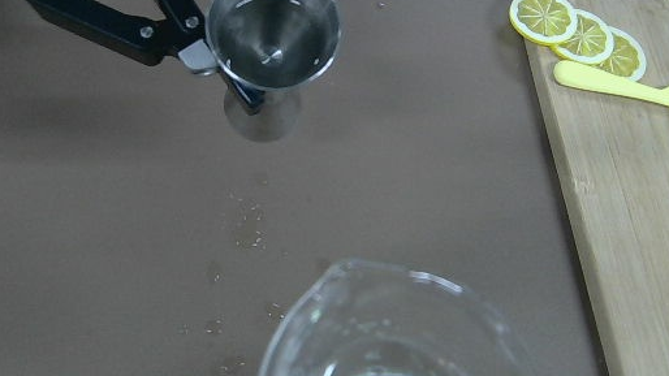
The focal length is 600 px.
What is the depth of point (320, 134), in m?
0.474
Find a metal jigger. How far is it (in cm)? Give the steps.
Position in the image: (272, 27)
Opposite edges: (218, 63), (339, 32)
Span in pixels = sqrt((339 - 218)**2 + (63 - 32)**2) = 125 px
Actual span ~ 4.5 cm
Distance = focal length * actual span / span in pixels = 600 * 4.5 / 125 = 21.6 cm
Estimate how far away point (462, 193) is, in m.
0.471
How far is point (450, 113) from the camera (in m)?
0.499
